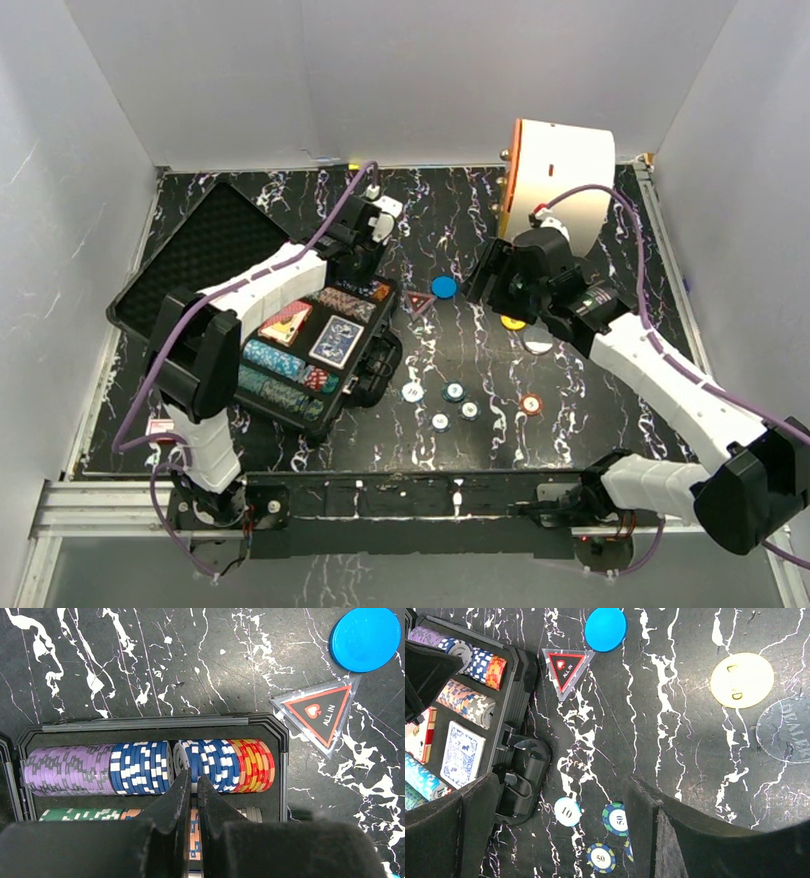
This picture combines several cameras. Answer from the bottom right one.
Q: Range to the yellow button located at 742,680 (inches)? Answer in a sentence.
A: It's roughly 9.6 in from the lens.
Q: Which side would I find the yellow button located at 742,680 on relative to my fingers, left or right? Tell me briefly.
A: Right.
